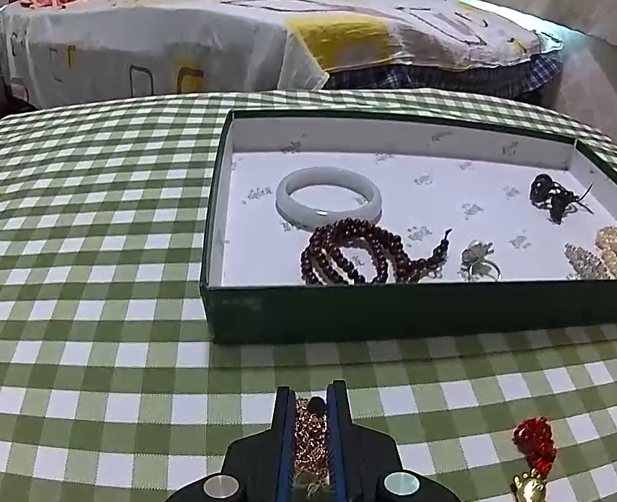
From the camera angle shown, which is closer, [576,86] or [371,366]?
[371,366]

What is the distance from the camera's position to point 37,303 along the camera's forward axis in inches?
8.11

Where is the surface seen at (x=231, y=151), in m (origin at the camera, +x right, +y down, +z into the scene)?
(-0.058, -0.075, 0.326)

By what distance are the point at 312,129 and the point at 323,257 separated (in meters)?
0.15

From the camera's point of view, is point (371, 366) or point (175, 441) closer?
point (175, 441)

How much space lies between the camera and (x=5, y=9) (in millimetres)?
1520

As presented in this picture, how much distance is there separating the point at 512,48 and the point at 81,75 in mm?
1245

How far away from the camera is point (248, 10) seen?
2.152 ft

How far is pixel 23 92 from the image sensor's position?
4.665ft

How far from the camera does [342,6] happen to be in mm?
816

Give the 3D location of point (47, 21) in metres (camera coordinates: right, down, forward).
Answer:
(-0.844, -0.771, 1.120)

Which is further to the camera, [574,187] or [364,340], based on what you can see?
[574,187]

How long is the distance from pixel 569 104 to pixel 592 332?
172.7cm

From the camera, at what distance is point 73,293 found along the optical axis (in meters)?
0.21

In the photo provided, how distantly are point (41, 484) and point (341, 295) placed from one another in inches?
5.68

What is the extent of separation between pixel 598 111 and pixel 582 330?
5.645 feet

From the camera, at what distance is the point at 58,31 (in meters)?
1.06

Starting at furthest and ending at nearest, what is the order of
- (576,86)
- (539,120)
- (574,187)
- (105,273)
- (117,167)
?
(576,86), (539,120), (574,187), (117,167), (105,273)

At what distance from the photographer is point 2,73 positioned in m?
1.58

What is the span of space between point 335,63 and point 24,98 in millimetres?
1454

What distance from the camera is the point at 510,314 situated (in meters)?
0.20

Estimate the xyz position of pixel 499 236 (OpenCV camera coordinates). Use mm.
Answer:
(128, -11, 277)

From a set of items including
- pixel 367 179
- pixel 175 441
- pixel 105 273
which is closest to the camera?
pixel 175 441
